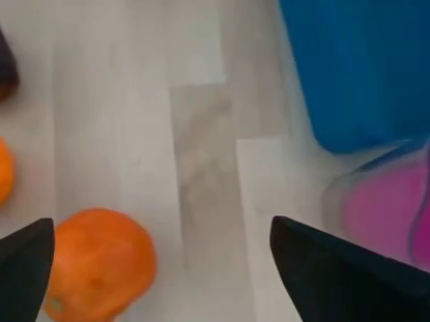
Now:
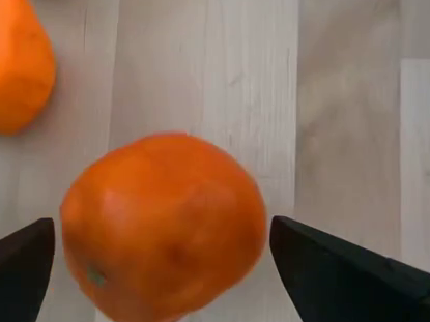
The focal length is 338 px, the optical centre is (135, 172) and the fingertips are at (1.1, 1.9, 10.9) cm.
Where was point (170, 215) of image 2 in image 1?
[93, 262]
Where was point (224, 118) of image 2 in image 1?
[132, 187]
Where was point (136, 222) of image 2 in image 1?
[77, 267]
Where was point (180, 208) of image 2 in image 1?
[99, 257]
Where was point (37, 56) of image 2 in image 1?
[1, 165]
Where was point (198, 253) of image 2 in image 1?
[112, 281]
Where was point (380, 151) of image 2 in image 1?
[230, 198]
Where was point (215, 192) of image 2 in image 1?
[119, 245]
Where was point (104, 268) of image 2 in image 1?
[62, 295]
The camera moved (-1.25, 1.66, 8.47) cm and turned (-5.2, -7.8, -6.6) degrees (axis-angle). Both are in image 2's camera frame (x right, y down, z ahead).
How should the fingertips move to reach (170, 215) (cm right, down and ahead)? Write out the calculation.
Match in image 1: (93, 262)
Lens distortion: small
Corrected for the turn = (93, 262) rotated by (5.2, 7.8, 6.6) degrees = (131, 227)
Parallax in x = 131 - 170 = -39 px
Pixels from centre = 131 - 135 = -4 px
Depth = (focal length × move right - pixels from centre × move ahead) / parallax = (338 × (-1.25) - (-4) × 8.47) / (-39) = (-422.5 - (-33.88)) / (-39) = -388.62 / (-39) = 10.0 cm
Right of the camera = (x - centre x) × depth / focal length = (170 - 135) × 10.0 / 338 = 1.0 cm
Down from the camera = (y - centre y) × depth / focal length = (215 - 172) × 10.0 / 338 = 1.3 cm
From the fingertips = (right, down, depth) - fingertips = (1.0, 1.3, 10.0) - (1.1, 1.9, 10.9) = (-0.1, -0.6, -0.9) cm
Between the fingers? yes
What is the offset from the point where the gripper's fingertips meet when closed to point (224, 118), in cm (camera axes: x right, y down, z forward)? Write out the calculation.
Match in image 1: (132, 187)
Lens distortion: small
Corrected for the turn = (132, 187) rotated by (5.2, 7.8, 6.6) degrees = (178, 159)
Parallax in x = 178 - 224 = -46 px
Pixels from centre = 178 - 135 = 43 px
Depth = (focal length × move right - pixels from centre × move ahead) / parallax = (338 × (-1.25) - 43 × 8.47) / (-46) = (-422.5 - 364.21) / (-46) = -786.71 / (-46) = 17.1 cm
Right of the camera = (x - centre x) × depth / focal length = (224 - 135) × 17.1 / 338 = 4.5 cm
Down from the camera = (y - centre y) × depth / focal length = (118 - 172) × 17.1 / 338 = -2.7 cm
From the fingertips = (right, down, depth) - fingertips = (4.5, -2.7, 17.1) - (1.1, 1.9, 10.9) = (3.4, -4.6, 6.2) cm
Between the fingers? no
